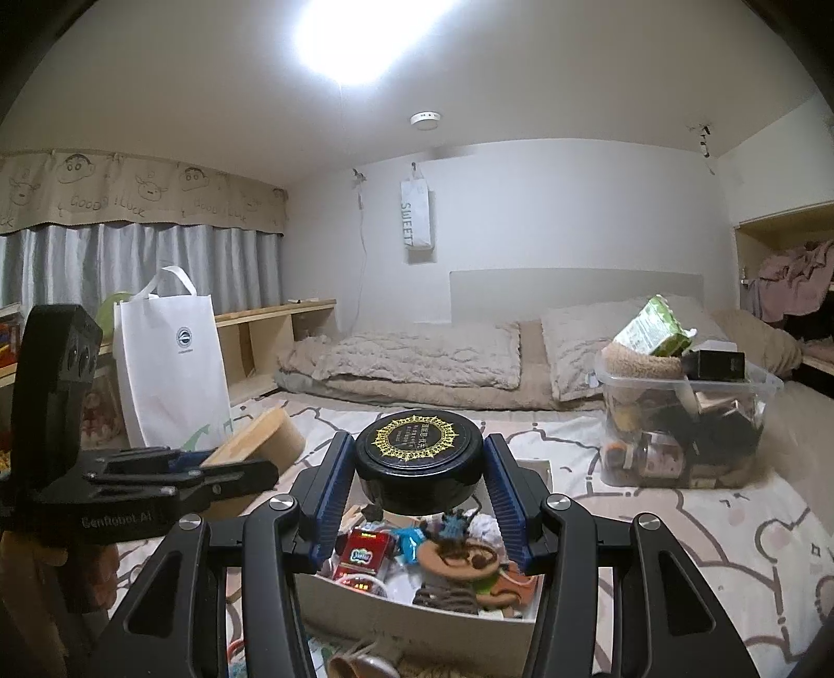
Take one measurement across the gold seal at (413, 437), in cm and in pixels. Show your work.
Physical size ≈ 2.9 cm
Opposite edges: (374, 445), (453, 430)
Size in the image = √((453 − 374)² + (445 − 430)²) = 80 px
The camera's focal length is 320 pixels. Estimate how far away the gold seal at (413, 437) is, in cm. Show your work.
Depth = focal length × physical size / size in the image = 320 × 2.9 / 80 = 11.6 cm
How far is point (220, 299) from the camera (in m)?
1.16
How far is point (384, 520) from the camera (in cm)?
45.0
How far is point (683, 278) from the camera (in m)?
0.99
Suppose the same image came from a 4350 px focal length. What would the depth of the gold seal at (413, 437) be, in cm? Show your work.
Depth = focal length × physical size / size in the image = 4350 × 2.9 / 80 = 157.7 cm
